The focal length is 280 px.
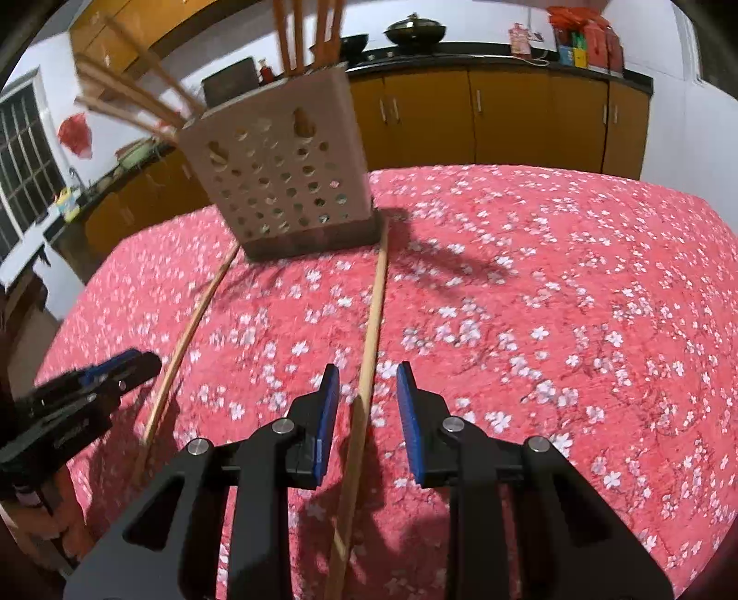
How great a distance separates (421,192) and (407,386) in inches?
8.91

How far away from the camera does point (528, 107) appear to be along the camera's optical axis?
0.933m

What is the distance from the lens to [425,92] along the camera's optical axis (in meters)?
0.969

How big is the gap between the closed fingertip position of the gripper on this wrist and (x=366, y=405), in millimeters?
19

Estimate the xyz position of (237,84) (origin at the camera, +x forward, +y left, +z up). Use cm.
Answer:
(129.1, 84.3, 138.4)

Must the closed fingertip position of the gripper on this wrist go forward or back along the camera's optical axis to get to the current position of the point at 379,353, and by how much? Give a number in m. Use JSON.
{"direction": "forward", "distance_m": 0.030}

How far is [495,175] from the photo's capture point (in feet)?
0.922

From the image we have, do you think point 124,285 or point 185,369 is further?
point 124,285

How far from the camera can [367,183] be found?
21.5 cm

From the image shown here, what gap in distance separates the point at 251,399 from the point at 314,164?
158 millimetres

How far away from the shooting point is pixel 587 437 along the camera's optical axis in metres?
0.097

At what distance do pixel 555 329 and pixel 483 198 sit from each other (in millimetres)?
158

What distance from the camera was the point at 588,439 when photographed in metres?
0.096

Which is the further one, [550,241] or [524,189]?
[524,189]

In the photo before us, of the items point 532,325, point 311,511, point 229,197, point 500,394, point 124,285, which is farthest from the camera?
point 124,285

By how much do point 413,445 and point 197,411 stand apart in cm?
14.8

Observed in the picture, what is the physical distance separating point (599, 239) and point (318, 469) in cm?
26.4

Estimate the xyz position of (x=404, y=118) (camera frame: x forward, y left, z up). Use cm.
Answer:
(107.5, -15.9, 80.3)

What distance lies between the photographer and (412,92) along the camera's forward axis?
976mm

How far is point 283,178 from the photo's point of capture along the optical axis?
0.617 ft

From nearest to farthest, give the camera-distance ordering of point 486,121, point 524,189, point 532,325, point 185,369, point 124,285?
point 532,325, point 185,369, point 524,189, point 124,285, point 486,121

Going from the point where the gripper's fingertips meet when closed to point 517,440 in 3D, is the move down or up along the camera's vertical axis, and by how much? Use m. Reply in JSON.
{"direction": "down", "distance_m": 0.030}

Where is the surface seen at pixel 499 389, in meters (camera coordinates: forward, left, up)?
(0.129, -0.067, -0.046)

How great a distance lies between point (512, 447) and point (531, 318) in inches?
4.12

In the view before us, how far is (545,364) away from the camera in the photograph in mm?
130

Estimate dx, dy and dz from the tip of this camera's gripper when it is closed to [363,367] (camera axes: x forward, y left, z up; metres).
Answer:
(0.022, 0.004, 0.000)

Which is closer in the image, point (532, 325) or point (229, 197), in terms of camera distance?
point (532, 325)
